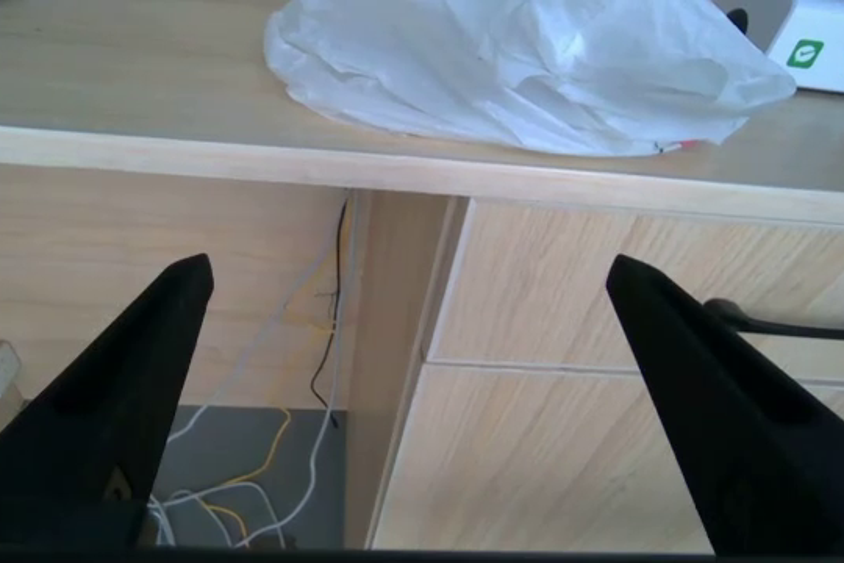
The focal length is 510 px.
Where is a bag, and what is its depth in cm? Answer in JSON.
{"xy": [518, 71], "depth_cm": 21.2}
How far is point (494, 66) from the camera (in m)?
0.217
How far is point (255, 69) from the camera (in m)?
0.296
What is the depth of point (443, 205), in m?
0.294
